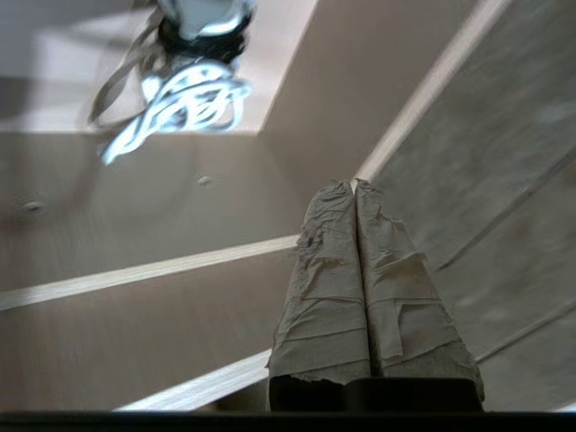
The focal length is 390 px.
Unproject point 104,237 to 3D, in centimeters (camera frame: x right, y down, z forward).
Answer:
(-11.9, 1.4, 26.2)

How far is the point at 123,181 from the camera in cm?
29.1

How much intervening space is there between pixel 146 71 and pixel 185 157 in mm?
82

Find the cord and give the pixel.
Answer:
(185, 102)

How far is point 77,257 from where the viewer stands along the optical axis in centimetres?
24.7

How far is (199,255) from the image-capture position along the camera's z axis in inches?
11.11

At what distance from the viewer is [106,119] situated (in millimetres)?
301

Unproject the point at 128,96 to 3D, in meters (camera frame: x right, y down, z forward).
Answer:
(-0.116, -0.088, 0.293)

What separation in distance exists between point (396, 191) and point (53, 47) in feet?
1.031

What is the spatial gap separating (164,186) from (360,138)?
0.153 meters

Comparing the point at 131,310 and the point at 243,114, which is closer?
the point at 131,310

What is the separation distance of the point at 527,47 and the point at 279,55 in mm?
191

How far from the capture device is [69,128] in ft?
0.963

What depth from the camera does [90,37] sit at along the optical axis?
24.9 centimetres

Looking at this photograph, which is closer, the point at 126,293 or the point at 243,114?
the point at 126,293

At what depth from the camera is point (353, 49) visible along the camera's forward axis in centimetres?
27.8

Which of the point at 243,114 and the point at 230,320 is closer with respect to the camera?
the point at 230,320

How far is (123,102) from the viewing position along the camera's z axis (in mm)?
296
